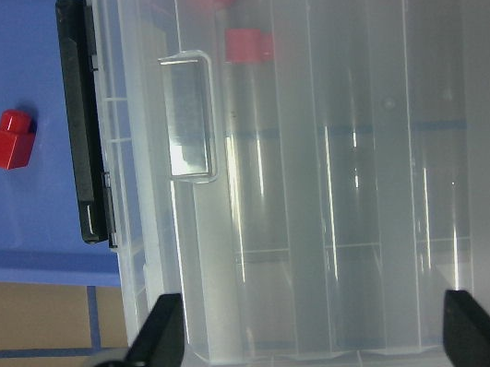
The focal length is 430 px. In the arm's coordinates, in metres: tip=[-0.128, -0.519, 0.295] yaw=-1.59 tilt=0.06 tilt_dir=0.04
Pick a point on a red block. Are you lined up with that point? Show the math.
Red block: at (9, 140)
Where the gripper would land: (292, 185)
Error right in the image ≈ -0.287 m
Error up in the image ≈ 0.054 m
Image right, in the arm's axes = (cos(yaw), sin(yaw)) = (cos(-1.59), sin(-1.59)) = (-0.019, -1.000)
Image up, in the arm's axes = (-sin(yaw), cos(yaw)) = (1.000, -0.019)
Move = error right × image right + error up × image up = -0.287 × (-0.019, -1.000) + 0.054 × (1.000, -0.019) = (0.059, 0.286) m
Goal = tip + move = (-0.128, -0.519) + (0.059, 0.286) = (-0.069, -0.233) m
Length of the move = √(0.059² + 0.286²) = 0.292 m
Lined up (within 0.02 m)? 0.292 ≥ 0.02, so no
